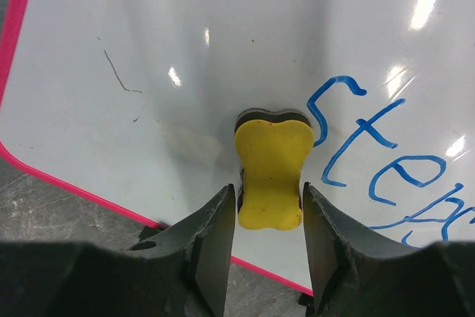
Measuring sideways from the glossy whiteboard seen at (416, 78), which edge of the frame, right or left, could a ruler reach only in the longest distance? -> left
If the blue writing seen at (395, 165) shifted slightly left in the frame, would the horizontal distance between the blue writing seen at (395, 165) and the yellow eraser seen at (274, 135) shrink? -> yes
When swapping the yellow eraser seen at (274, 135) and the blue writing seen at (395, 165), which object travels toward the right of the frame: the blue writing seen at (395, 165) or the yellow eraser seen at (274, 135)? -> the yellow eraser
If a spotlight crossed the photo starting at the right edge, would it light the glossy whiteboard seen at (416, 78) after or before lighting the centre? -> before
